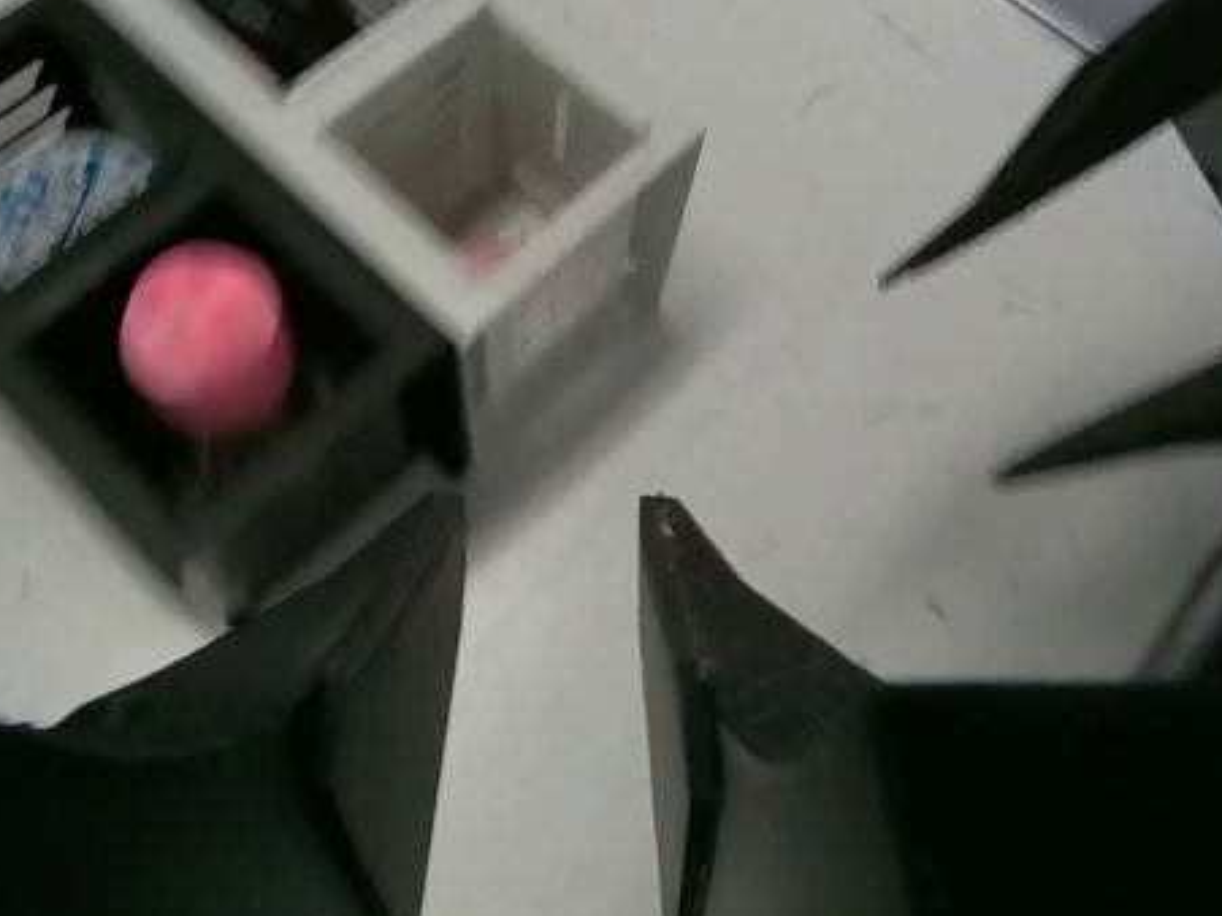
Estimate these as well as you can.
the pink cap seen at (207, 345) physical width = 1.7 inches
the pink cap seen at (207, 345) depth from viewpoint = 10.9 inches
